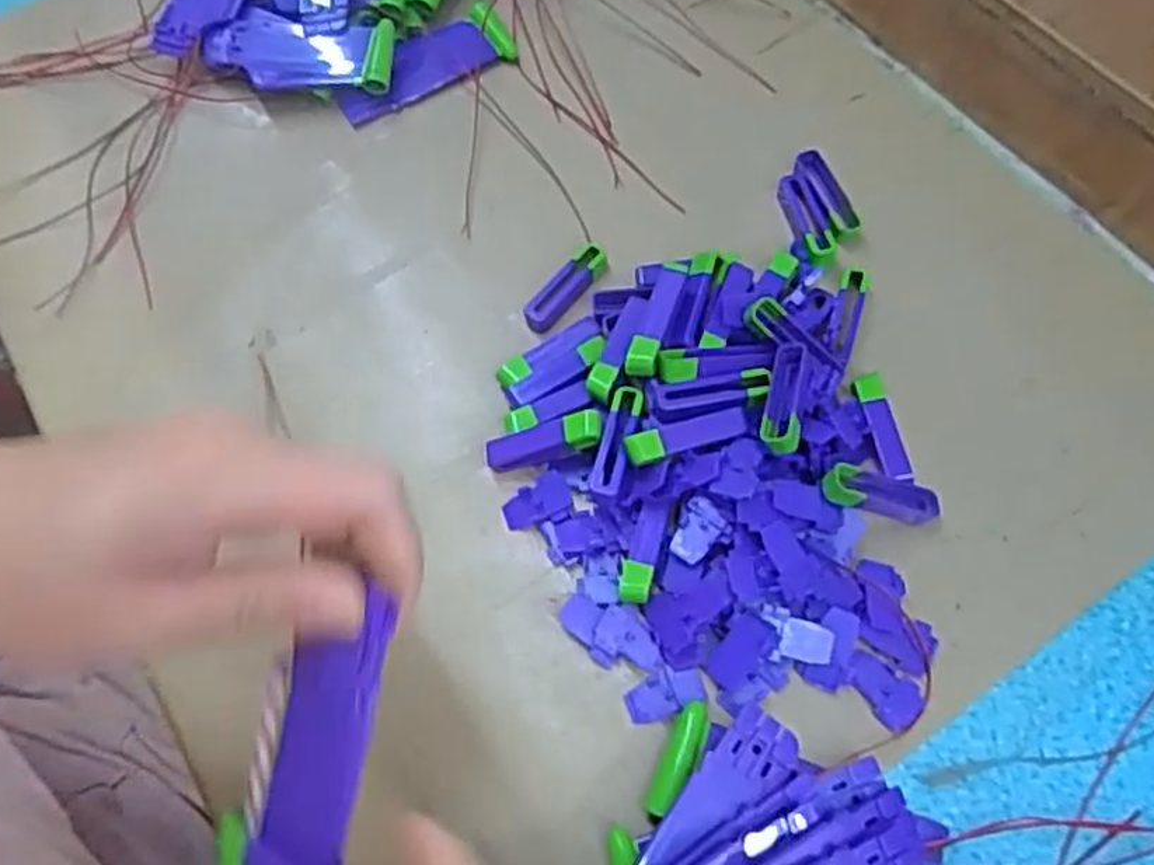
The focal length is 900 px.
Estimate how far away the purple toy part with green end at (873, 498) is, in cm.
32.0
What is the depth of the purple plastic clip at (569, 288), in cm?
37.8
